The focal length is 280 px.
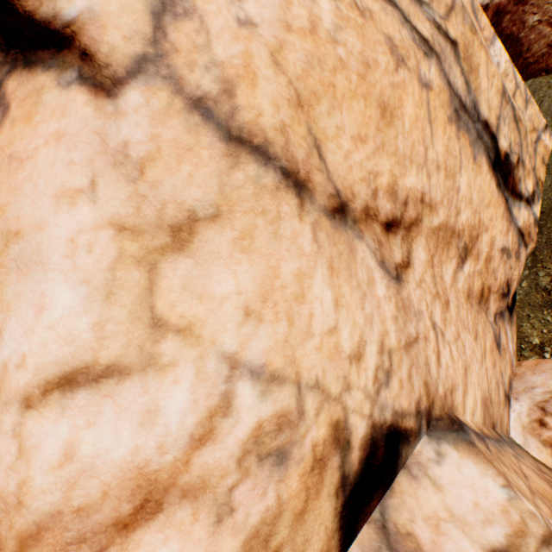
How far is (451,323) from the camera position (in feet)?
14.5

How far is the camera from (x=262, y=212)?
2.27m

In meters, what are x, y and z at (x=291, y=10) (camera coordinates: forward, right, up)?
(2.92, 0.16, 2.80)

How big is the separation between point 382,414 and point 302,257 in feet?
5.86

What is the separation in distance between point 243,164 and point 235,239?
65 cm

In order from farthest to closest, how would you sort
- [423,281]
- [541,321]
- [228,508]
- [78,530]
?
[541,321] > [423,281] > [228,508] > [78,530]

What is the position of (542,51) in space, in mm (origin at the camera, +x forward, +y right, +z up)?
(10555, 10208, 8592)

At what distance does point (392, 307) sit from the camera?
3238mm

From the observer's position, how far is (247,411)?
197cm

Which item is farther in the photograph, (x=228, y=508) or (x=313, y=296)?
(x=313, y=296)

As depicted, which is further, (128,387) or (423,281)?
(423,281)

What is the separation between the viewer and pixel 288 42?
2787mm

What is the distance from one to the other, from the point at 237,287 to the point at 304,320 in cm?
64

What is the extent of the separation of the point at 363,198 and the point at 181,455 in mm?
3085

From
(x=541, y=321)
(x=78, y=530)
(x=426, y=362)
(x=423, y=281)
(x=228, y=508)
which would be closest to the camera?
(x=78, y=530)

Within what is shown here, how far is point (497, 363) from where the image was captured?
6043mm

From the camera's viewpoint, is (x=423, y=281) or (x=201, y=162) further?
(x=423, y=281)

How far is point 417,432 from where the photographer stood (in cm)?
310

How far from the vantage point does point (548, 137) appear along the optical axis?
9406mm

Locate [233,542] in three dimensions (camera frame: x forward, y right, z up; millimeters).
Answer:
(1812, -280, -1746)

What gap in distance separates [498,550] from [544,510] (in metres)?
0.93

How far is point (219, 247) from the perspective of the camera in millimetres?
2098

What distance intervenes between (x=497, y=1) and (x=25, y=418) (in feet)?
62.2
